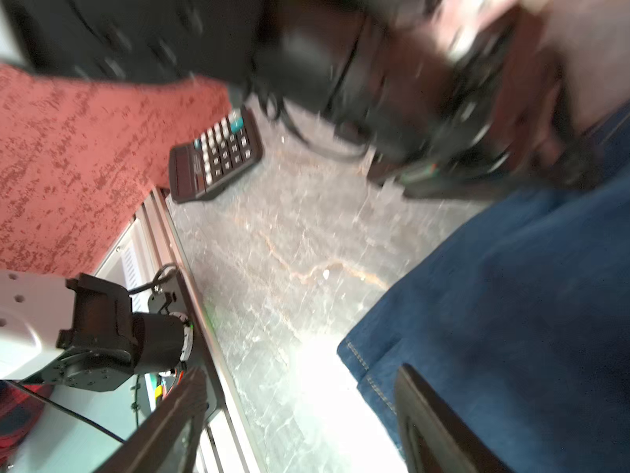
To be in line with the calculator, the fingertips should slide 14.1 cm left.
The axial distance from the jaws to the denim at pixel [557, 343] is 4.5 cm.
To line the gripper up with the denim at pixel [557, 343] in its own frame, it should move 14.6 cm right and 3.1 cm down.
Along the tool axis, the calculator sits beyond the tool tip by 33.9 cm.
